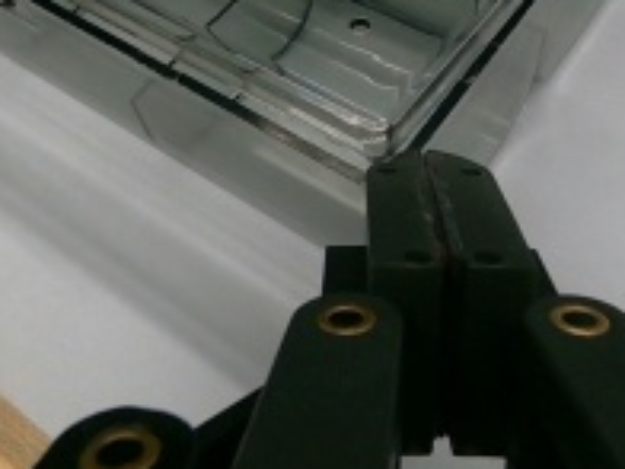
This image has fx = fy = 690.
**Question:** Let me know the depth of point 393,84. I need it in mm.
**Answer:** ~166 mm

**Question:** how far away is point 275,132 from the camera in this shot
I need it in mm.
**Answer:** ~107 mm

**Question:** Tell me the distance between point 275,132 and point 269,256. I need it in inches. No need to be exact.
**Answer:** ~2 in

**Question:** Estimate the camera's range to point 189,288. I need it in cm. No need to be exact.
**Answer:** ~15 cm

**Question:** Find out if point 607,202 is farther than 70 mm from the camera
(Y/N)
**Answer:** Y

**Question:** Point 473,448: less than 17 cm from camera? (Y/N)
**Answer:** Y

